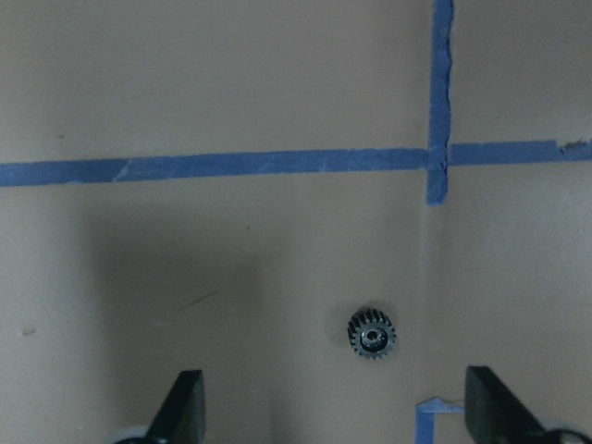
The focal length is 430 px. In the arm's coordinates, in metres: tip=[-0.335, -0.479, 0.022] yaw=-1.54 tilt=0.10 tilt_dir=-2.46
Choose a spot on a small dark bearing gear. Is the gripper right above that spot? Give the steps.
Small dark bearing gear: pixel (371, 330)
Going straight down, the gripper lands at: (318, 323)
Offset right in the picture ≈ 0.025 m
Offset up in the picture ≈ -0.004 m
Picture right, in the arm's axes = (cos(yaw), sin(yaw)) = (cos(-1.54), sin(-1.54)) = (0.031, -1.000)
Picture up, in the arm's axes = (-sin(yaw), cos(yaw)) = (1.000, 0.031)
Move = offset right · picture right + offset up · picture up = 0.025 · (0.031, -1.000) + (-0.004) · (1.000, 0.031) = (-0.003, -0.025) m
New position = tip + move = (-0.335, -0.479) + (-0.003, -0.025) = (-0.338, -0.504) m
Distance to move = √((-0.003)² + (-0.025)²) = 0.025 m
Lined up (within 0.02 m)? 0.025 ≥ 0.02, so no
